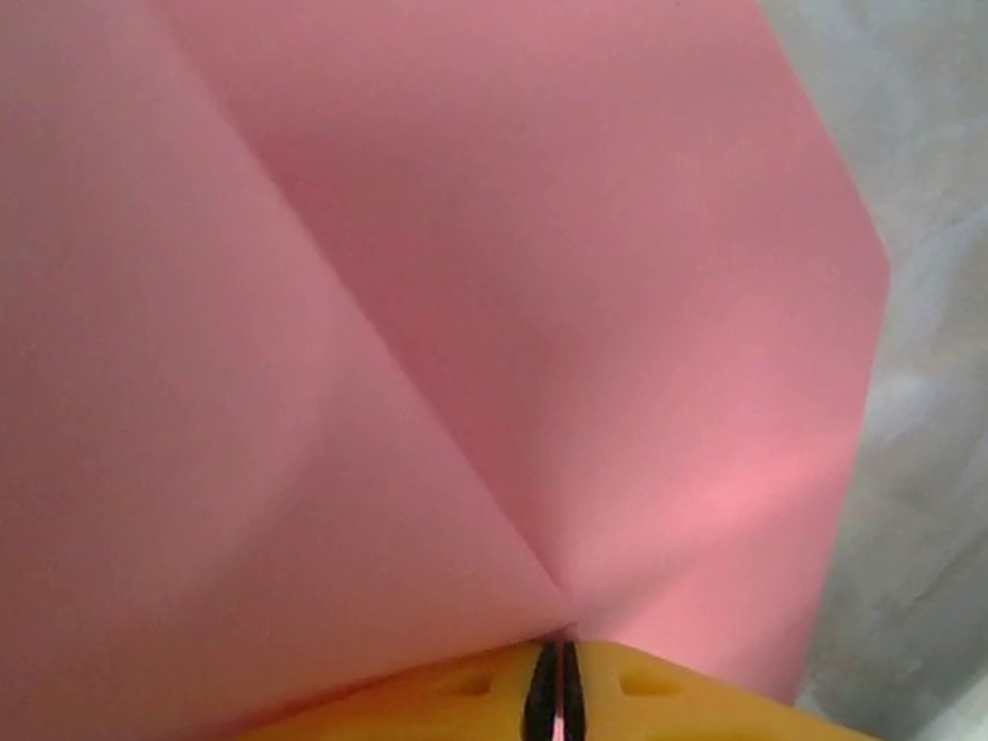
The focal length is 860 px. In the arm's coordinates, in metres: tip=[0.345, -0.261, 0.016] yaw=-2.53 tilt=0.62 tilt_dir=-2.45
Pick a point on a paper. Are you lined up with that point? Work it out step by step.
Paper: pixel (369, 232)
Going straight down, the gripper lands at: (554, 680)
Gap right in the image: about -0.017 m
Gap up in the image: about 0.052 m
Image right, in the arm's axes = (cos(yaw), sin(yaw)) = (cos(-2.53), sin(-2.53)) = (-0.819, -0.574)
Image up, in the arm's axes = (-sin(yaw), cos(yaw)) = (0.574, -0.819)
Move = gap right * image right + gap up * image up = -0.017 * (-0.819, -0.574) + 0.052 * (0.574, -0.819) = (0.044, -0.033) m
Goal = tip + move = (0.345, -0.261) + (0.044, -0.033) = (0.389, -0.294) m
Length of the move = sqrt(0.044^2 + (-0.033)^2) = 0.055 m
Lined up (within 0.02 m)? 0.055 >= 0.02, so no
